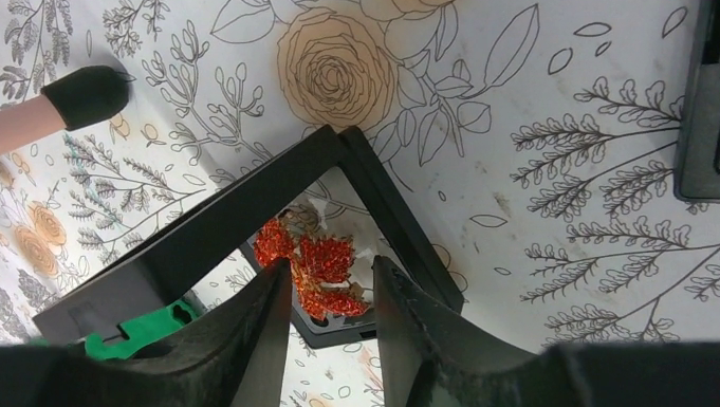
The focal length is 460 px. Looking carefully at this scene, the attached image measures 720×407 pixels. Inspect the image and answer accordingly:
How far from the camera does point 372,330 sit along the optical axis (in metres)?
0.16

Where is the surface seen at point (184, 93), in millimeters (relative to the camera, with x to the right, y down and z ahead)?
(-63, -40, 161)

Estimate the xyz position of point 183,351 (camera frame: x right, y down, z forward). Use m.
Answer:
(-0.029, 0.024, 0.072)

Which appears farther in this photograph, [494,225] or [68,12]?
[68,12]

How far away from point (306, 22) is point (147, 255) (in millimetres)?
82

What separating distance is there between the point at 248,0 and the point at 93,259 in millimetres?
192

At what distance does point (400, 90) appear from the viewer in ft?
0.41

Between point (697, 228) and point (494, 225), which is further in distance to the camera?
point (494, 225)

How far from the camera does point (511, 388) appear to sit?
0.04m

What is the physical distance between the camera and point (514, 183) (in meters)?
0.12

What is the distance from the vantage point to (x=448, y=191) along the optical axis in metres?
0.14

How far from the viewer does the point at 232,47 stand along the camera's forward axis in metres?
0.14

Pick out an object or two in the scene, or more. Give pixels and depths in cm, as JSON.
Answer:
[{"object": "small black frame stand", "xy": [199, 236], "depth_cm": 8.5}, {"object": "brooch", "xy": [320, 267], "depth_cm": 14.6}]

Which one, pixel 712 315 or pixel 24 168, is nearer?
pixel 712 315

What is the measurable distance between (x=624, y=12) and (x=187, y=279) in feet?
0.34

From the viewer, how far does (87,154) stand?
8.10 inches

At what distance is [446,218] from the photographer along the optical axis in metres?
0.14

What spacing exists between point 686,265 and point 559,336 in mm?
41
